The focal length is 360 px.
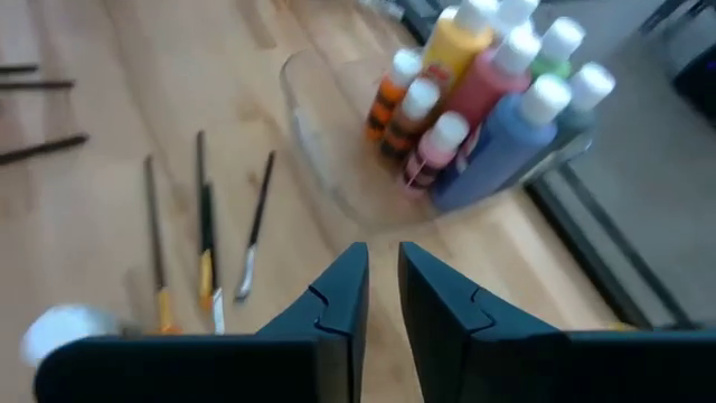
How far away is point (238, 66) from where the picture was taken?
0.414 meters

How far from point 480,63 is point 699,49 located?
122.24 inches

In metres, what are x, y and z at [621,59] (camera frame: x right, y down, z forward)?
(1.595, -0.832, 2.155)

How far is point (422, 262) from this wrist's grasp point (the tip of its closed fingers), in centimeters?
2.1

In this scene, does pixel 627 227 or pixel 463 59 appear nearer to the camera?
pixel 463 59

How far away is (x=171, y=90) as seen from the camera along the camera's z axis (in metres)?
0.381

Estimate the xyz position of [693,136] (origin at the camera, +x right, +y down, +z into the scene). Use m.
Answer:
(1.846, -0.342, 1.967)

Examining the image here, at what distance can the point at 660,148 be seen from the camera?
6.127 ft

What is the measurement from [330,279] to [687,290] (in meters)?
2.007

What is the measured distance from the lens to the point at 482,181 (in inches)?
12.52

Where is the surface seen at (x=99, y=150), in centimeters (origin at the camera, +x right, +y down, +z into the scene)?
(-23.8, -4.5, 33.4)

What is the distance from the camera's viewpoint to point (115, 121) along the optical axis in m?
0.351

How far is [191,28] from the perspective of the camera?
425 millimetres

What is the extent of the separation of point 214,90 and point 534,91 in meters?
0.314

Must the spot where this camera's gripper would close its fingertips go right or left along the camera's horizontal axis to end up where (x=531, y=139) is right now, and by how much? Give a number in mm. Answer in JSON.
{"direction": "right", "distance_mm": 118}

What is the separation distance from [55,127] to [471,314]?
0.413 meters

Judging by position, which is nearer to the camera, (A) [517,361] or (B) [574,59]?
(A) [517,361]

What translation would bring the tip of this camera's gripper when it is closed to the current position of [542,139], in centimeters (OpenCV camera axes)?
(12.6, -6.2, 15.6)

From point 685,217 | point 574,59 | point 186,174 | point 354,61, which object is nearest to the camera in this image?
point 186,174

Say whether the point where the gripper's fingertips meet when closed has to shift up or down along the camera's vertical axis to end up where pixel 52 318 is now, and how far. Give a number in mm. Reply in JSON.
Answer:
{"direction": "down", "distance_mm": 43}

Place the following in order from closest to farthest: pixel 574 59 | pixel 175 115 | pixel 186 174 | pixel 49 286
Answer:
pixel 49 286 → pixel 186 174 → pixel 175 115 → pixel 574 59

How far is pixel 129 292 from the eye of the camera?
0.287 m

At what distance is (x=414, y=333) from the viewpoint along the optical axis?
8.9 centimetres

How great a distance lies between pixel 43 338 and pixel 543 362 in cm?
23.3

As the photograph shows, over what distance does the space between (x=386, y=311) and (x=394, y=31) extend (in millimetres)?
376

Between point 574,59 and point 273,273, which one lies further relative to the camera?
point 574,59

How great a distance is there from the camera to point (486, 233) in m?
0.384
